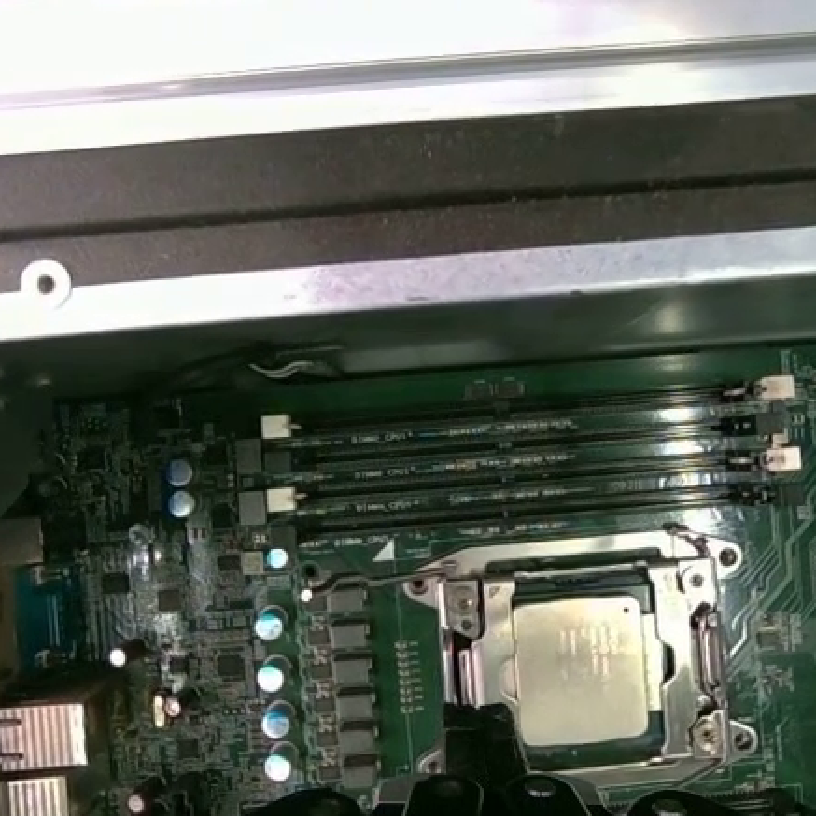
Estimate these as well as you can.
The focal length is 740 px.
I'm curious how wide the cpu near [581, 671] is. Around 3.8 cm.
The cover near [710, 660] is how far from the camera? Around 21.7 cm.
How far away from the viewer does the cpu near [581, 671] sit? Around 21.4 cm.
